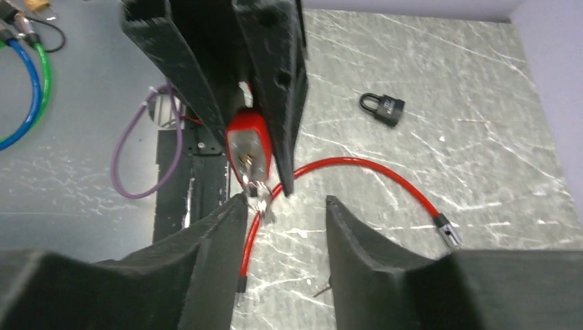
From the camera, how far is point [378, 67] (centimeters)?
66.1 centimeters.
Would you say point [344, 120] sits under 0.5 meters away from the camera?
No.
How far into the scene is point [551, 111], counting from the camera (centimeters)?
66.9 centimeters.
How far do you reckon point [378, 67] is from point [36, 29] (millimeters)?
696 millimeters.
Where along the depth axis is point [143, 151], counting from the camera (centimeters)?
53.2 centimeters.
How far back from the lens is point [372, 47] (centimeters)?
67.7 centimeters.
